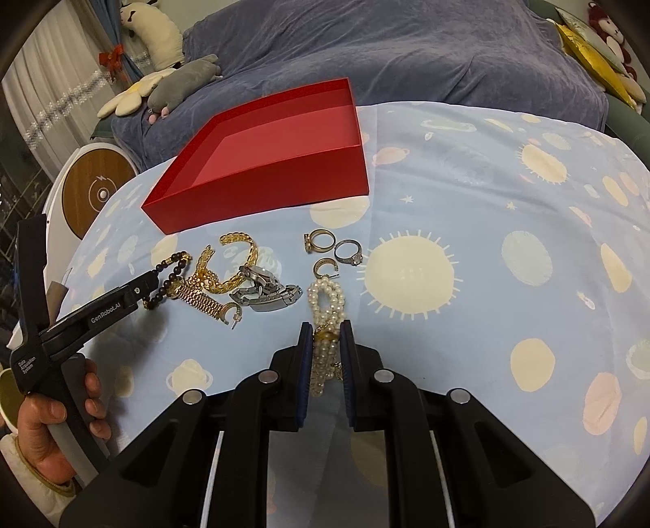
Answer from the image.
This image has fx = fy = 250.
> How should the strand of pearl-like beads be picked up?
Gently, without pulling on the strand.
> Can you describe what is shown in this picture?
A gripper with black jaws reaches toward a group of jewellery on a table with a patterned blue cloth, with an open red box behind it and a covered sofa in the background.
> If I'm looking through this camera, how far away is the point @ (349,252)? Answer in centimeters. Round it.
18 cm, roughly.
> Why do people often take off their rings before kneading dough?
So dough doesn't get stuck in them.
